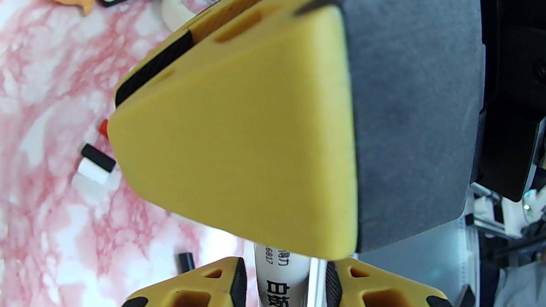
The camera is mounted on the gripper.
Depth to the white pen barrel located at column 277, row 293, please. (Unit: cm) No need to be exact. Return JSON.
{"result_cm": 8}

